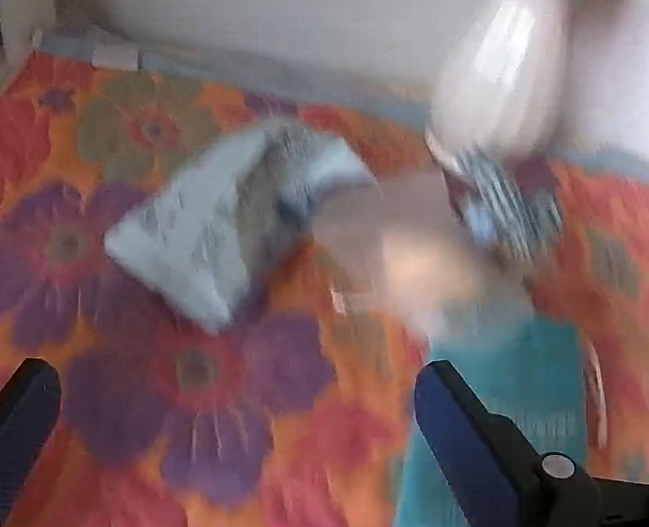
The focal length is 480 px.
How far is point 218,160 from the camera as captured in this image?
0.211 m

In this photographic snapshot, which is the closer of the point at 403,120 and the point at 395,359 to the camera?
the point at 395,359

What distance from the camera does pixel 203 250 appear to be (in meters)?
0.198

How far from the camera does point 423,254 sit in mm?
215

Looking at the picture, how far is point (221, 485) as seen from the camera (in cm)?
16.8

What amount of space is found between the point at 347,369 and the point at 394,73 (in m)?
0.291

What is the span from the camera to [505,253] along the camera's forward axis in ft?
0.738

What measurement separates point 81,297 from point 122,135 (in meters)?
0.123

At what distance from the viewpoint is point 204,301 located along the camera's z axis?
0.194 m

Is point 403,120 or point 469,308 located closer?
point 469,308

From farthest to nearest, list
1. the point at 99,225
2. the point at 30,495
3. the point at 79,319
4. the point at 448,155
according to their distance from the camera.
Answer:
the point at 448,155
the point at 99,225
the point at 79,319
the point at 30,495

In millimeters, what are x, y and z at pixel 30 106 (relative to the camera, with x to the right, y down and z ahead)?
(-186, -101, 255)

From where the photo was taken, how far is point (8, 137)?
0.787ft

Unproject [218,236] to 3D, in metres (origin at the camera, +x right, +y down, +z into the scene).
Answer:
(-0.044, -0.011, 0.199)

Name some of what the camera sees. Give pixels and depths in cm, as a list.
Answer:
- crumpled pale blue packet [231,222]: 20.2 cm
- counter [207,492]: 16.5 cm

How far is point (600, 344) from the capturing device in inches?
10.39

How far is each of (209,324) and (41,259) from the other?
9.3 cm

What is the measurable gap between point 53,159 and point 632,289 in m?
0.405
